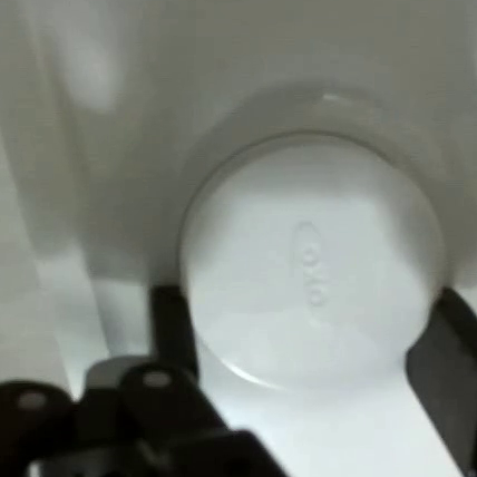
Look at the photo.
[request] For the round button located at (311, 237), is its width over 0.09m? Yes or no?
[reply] No.
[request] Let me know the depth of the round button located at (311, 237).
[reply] 0.157m.
